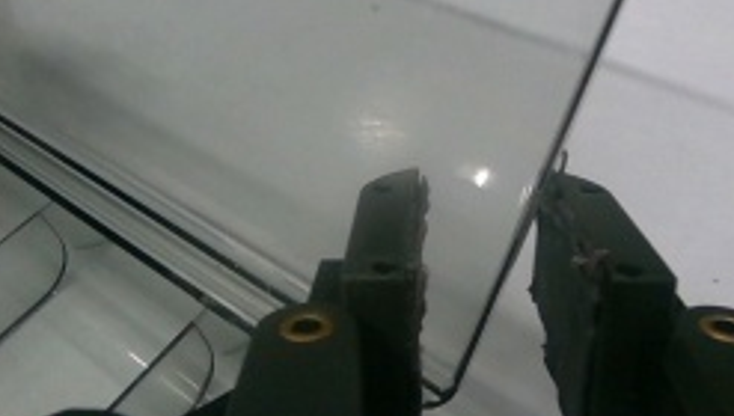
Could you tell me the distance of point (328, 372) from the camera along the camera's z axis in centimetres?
6.5

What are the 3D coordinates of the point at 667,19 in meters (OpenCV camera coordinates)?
(0.111, -0.069, 0.228)

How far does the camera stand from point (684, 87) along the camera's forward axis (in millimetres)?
206

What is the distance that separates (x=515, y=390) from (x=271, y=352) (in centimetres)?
9.8

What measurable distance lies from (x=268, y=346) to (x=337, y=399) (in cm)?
1.2

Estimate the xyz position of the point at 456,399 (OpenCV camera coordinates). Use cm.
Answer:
(2.1, 4.5, 15.2)

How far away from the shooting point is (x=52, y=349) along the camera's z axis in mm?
176

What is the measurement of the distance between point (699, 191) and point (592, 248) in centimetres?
12.2

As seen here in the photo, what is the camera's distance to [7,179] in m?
0.219

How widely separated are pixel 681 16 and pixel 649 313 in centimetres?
19.5

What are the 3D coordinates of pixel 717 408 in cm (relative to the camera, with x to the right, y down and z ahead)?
(3.3, 1.9, 5.9)

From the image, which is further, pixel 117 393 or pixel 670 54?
pixel 670 54

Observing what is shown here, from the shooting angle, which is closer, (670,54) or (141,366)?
(141,366)

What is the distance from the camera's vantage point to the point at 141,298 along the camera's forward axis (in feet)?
0.596

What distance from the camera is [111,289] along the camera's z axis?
0.606ft

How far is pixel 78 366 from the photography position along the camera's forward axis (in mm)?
171

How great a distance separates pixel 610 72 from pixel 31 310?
193mm

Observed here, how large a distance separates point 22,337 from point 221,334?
5.5 centimetres

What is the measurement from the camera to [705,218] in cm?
17.4

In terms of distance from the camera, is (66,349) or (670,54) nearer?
(66,349)

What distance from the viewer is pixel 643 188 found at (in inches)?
7.20
